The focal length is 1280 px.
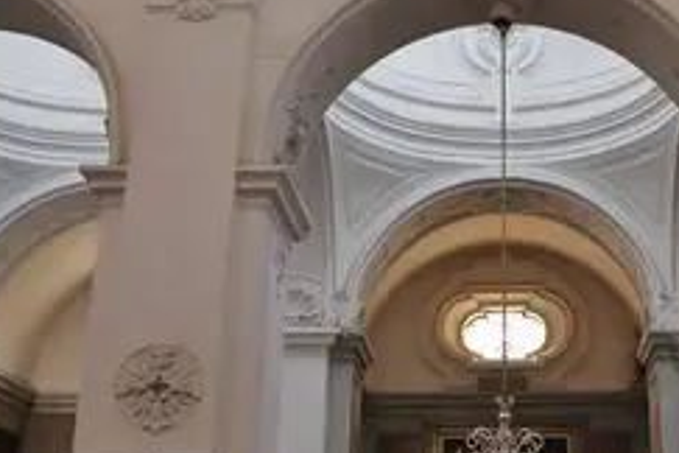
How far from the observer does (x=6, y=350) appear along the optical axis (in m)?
15.3

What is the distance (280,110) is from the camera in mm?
7492

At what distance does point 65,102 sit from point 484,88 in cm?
438

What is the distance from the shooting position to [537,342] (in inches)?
667

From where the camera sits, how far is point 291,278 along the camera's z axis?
13426mm

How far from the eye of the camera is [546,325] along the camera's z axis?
17.0 meters

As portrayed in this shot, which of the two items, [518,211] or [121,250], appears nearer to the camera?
[121,250]

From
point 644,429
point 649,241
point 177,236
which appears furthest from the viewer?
point 644,429

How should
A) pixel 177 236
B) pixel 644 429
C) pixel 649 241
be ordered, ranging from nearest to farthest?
pixel 177 236, pixel 649 241, pixel 644 429

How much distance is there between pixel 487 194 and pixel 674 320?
8.46 feet

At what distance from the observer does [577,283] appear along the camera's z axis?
17.2m

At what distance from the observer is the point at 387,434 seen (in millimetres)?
16470

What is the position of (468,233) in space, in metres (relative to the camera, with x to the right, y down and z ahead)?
(1.69, 0.09, 16.70)

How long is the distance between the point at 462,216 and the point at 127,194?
782 centimetres

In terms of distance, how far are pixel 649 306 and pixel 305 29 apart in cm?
647

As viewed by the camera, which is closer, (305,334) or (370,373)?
(305,334)

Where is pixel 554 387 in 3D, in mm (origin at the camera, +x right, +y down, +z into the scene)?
(2809, 2102, 16580)

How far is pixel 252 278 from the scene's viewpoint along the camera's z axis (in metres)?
7.15

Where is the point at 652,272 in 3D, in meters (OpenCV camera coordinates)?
(3.19, 0.47, 12.83)

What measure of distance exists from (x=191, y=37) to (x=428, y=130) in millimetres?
6401

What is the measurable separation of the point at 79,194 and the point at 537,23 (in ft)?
21.9

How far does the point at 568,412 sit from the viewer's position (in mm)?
16287
